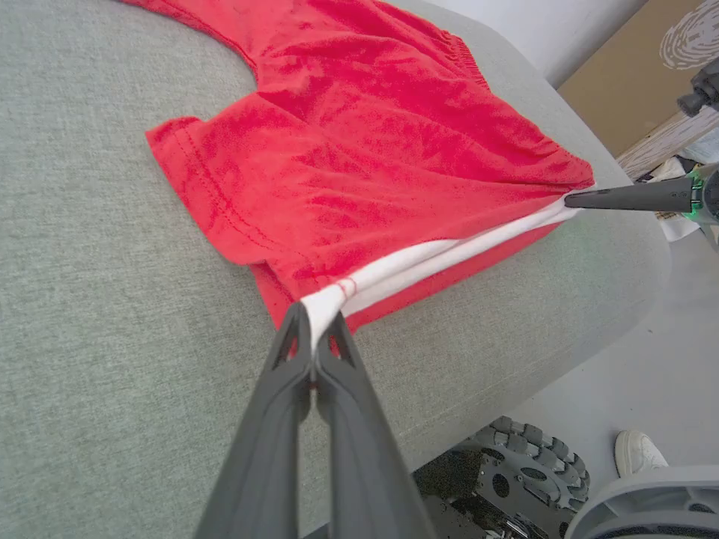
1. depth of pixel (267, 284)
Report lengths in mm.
164 millimeters
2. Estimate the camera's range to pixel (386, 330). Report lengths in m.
0.201 meters
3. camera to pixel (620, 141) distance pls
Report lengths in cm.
94.2 centimeters
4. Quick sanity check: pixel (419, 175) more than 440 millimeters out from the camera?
no
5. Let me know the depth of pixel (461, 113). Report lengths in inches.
11.2 inches
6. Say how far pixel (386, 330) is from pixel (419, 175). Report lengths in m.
0.108 meters
